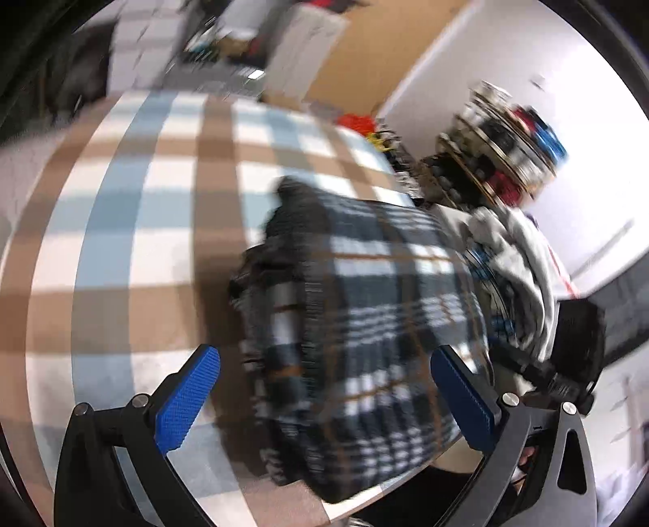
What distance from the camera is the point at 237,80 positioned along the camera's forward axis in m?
0.812

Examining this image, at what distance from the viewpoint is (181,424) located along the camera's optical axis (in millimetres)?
62

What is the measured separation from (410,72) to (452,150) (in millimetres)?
1018

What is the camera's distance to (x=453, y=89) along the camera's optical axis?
135.4cm

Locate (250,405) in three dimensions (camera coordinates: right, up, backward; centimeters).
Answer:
(-7.1, -12.3, -20.1)

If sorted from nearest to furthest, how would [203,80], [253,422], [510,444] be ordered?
[510,444] < [253,422] < [203,80]

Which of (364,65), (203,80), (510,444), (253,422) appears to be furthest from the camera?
(364,65)

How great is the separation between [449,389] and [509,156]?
1422mm

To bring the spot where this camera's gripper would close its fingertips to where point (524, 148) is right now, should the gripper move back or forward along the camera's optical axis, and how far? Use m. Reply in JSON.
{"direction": "forward", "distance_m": 0.739}

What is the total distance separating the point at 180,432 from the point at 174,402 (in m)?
0.011

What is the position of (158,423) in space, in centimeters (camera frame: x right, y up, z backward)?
(-4.7, -4.2, -4.9)

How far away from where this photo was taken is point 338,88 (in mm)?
1623

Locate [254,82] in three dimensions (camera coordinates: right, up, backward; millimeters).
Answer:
(-326, 862, -856)

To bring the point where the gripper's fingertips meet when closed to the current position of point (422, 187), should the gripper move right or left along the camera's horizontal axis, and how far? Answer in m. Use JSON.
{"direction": "right", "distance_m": 0.628}

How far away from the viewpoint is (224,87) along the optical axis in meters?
0.814

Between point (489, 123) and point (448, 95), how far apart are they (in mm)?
688

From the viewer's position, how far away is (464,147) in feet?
3.950

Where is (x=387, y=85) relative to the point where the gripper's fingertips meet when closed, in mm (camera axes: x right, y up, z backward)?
(519, 1647, -1542)

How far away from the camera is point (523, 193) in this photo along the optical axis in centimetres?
95.0

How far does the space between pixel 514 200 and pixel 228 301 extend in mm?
1389

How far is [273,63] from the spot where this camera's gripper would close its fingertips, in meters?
1.413

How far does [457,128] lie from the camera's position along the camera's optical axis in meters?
1.203

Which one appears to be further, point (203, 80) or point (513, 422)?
point (203, 80)

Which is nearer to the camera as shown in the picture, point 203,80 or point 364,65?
point 203,80

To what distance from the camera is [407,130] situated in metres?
1.792

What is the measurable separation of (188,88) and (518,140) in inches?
63.41
